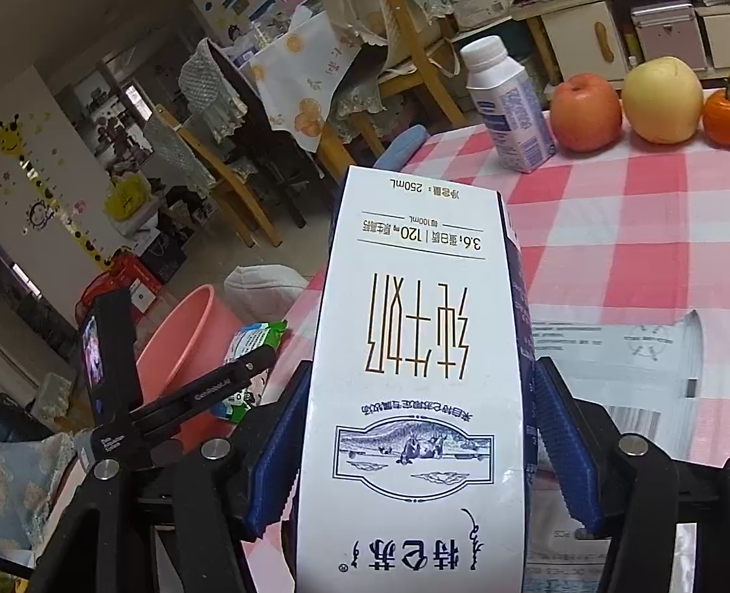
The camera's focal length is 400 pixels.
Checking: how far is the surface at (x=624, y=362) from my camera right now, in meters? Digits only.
0.162
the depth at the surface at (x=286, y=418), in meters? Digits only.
0.092
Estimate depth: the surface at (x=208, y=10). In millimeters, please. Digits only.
2167
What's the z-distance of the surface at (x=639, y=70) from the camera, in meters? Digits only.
0.247
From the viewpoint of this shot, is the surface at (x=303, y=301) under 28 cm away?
nope
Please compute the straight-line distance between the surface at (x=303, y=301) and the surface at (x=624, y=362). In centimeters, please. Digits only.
33.7
